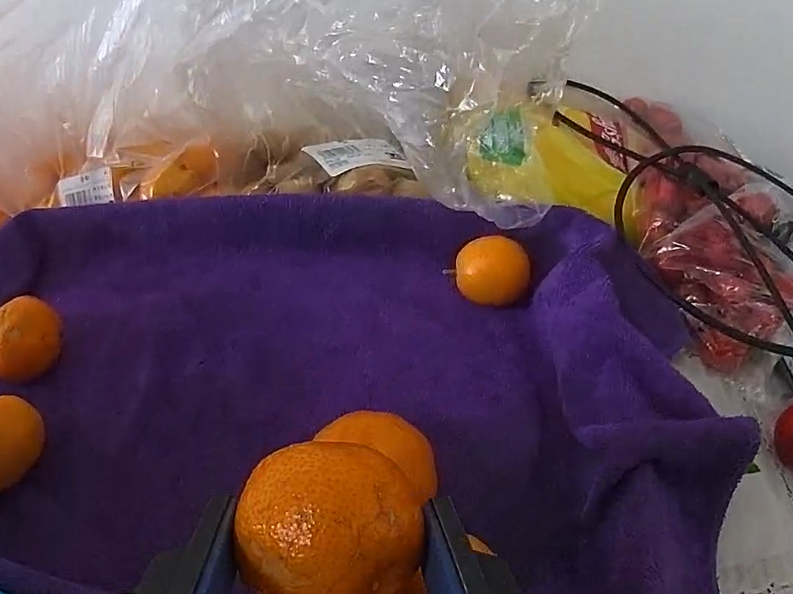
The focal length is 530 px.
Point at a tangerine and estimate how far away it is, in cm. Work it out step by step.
Position in the image: (327, 517)
Edge pixels: (234, 537), (422, 537)
Size in pixels = 422 - 234 = 188 px
True size ≈ 3.8 cm
Depth = focal length × true size / size in pixels = 530 × 3.8 / 188 = 10.7 cm
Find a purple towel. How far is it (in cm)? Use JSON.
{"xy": [222, 329], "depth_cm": 23.8}
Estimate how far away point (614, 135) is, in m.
0.256
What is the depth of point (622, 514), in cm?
13.4
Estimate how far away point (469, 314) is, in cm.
22.9
